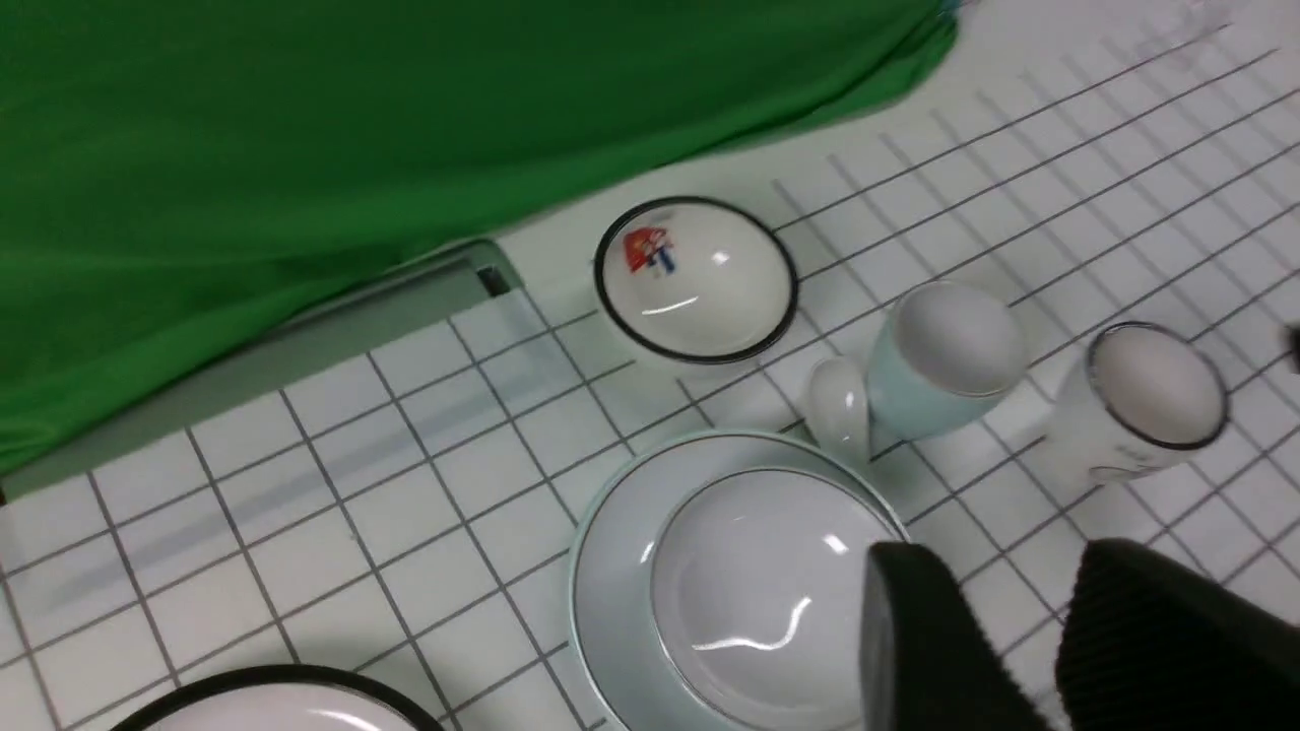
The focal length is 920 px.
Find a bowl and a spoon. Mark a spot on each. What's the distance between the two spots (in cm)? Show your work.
Bowl: at (697, 282), depth ≈ 53.5 cm
Spoon: at (837, 384), depth ≈ 50.6 cm
Offset in the image plane ≈ 9.6 cm
Depth offset = 53.5 - 50.6 = 2.9 cm
Total distance = sqrt(offset in the image plane^2 + depth offset^2) = sqrt(9.6^2 + 2.9^2) = 10.0 cm
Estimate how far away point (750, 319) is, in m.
0.511
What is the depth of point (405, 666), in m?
0.421
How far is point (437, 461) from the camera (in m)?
0.471
